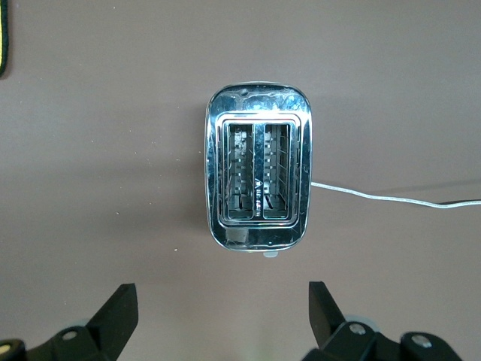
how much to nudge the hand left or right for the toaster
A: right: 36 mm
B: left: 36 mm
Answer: A
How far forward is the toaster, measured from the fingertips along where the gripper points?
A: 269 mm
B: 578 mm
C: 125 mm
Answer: A
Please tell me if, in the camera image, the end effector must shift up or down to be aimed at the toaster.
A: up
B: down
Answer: A
